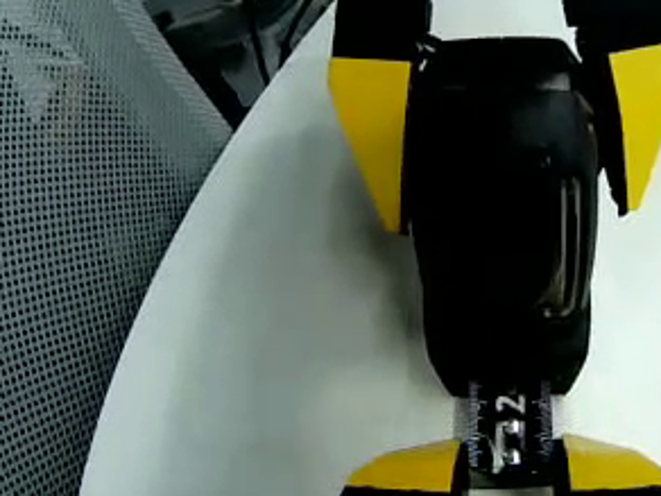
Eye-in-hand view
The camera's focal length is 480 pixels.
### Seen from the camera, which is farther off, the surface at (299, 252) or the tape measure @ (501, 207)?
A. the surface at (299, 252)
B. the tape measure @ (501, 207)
A

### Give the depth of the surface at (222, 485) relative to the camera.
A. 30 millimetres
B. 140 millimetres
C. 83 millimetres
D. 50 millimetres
B

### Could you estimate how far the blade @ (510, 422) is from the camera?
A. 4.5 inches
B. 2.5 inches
A

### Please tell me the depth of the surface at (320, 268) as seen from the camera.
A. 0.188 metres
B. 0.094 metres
A

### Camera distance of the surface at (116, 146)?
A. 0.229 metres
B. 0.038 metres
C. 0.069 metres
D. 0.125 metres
A

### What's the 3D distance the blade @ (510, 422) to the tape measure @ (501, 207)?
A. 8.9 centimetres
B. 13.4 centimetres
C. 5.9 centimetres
C

